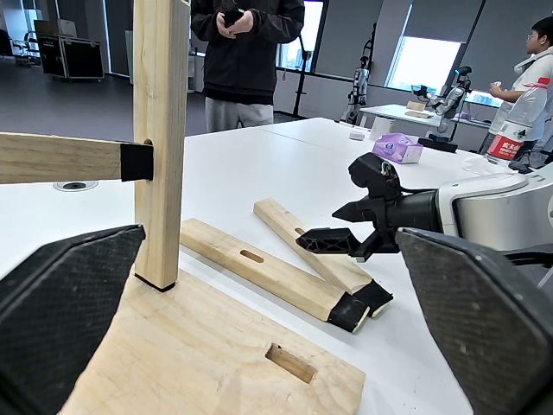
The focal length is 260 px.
The spot at pixel [397, 206] sits deeper in the scene than the spot at pixel [153, 163], by 2.0 in.
The spot at pixel [416, 170] is farther from the camera than the spot at pixel [360, 174] by 20.6 in.
By my estimate, the spot at pixel [280, 214] is 15.0 in from the camera.
Comparing how far the spot at pixel [55, 274] and the spot at pixel [35, 239] are from the camera, the farther is the spot at pixel [35, 239].
Measured in 3D, the distance from the spot at pixel [153, 163] to the spot at pixel [55, 274] is 6.1 in.
